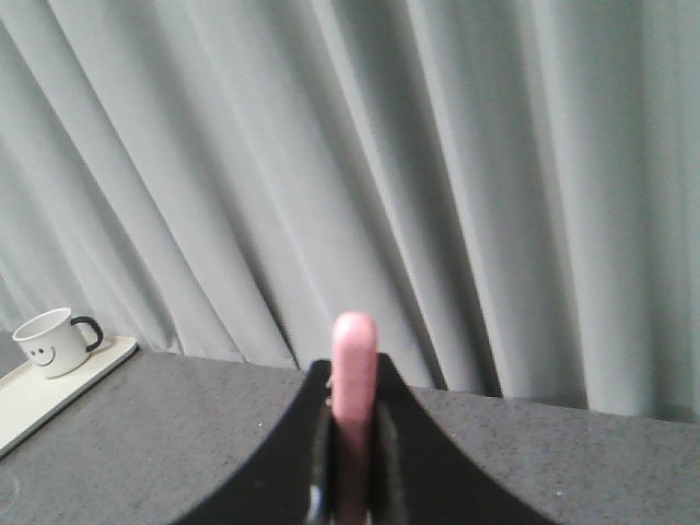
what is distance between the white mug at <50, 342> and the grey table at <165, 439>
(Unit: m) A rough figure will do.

0.34 m

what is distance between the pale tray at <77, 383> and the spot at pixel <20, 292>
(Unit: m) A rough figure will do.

0.27 m

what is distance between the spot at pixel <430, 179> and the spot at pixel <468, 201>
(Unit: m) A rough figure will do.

0.05 m

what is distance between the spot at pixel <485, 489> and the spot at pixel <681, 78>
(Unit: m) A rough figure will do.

0.41 m

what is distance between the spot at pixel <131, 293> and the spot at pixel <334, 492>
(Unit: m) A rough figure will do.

0.82 m

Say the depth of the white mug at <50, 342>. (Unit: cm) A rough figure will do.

88 cm

